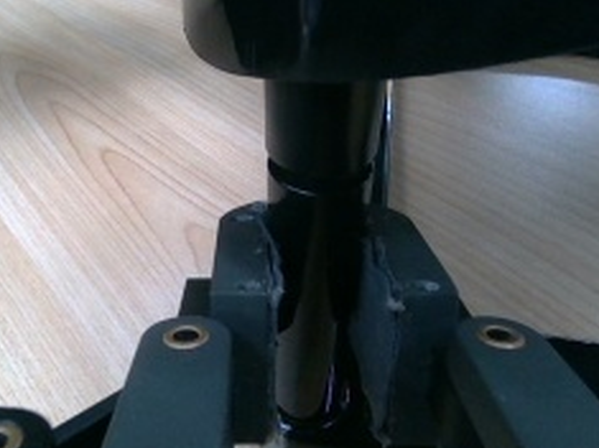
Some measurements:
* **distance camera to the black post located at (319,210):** 87 mm
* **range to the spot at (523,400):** 62 mm
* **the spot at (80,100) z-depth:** 243 mm
